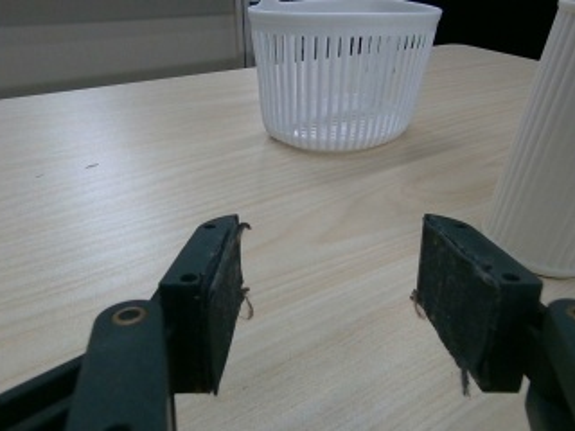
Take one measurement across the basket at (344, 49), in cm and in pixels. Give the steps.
Actual span ≈ 12.3 cm
Edges: (257, 75), (423, 75)
Span in pixels = 423 − 257 = 166 px
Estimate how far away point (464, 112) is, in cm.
40.8
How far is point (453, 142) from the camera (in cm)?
33.6
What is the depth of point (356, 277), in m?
0.191
